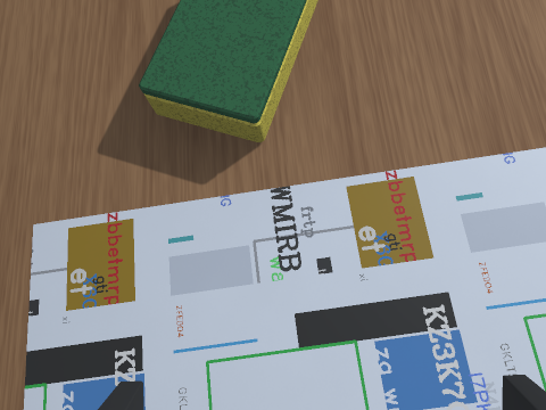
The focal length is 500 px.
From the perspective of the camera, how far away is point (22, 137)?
0.257m

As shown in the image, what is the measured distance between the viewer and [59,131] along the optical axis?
0.256 meters

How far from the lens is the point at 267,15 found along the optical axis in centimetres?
23.4

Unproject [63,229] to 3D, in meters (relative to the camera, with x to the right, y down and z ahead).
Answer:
(-0.100, 0.012, 0.238)

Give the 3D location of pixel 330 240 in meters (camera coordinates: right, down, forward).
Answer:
(0.026, 0.016, 0.224)

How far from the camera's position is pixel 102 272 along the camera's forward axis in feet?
0.754

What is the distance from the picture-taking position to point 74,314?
8.85 inches

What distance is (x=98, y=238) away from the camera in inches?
9.26

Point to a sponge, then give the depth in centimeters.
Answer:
(232,40), 23.1 centimeters

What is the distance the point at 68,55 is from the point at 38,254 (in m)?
0.112

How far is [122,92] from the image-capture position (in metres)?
0.260

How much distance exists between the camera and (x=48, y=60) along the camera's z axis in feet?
0.889

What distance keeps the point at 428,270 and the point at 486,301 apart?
0.086ft
